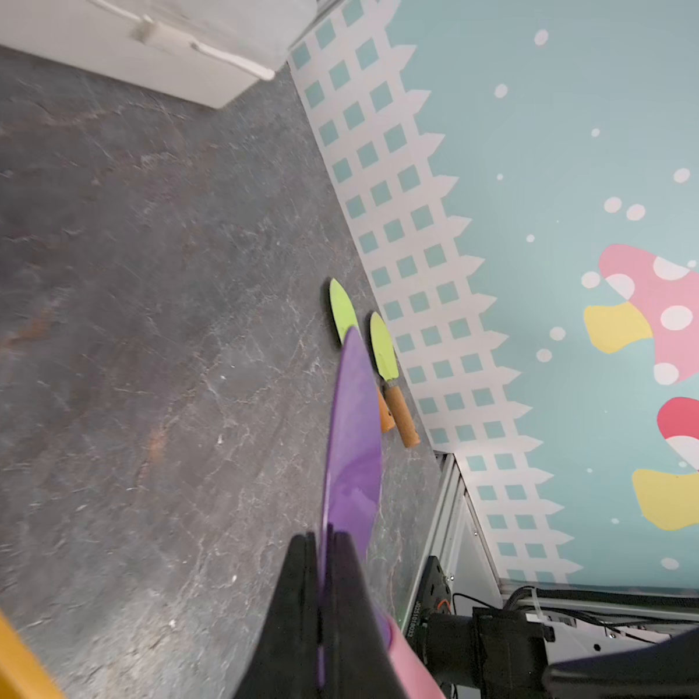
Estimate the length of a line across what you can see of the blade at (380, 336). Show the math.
Actual size ~ 9.7 cm
Edges: (374, 313), (391, 380)
Apparent size = sqrt((391 - 374)**2 + (380 - 313)**2) = 69 px
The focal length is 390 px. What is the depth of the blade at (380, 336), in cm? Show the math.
Depth = focal length * actual size / apparent size = 390 * 9.7 / 69 = 54.8 cm
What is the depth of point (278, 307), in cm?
41.2
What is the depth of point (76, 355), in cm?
23.9
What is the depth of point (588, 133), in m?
0.496
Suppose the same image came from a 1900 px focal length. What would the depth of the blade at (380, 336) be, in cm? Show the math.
Depth = focal length * actual size / apparent size = 1900 * 9.7 / 69 = 267.1 cm
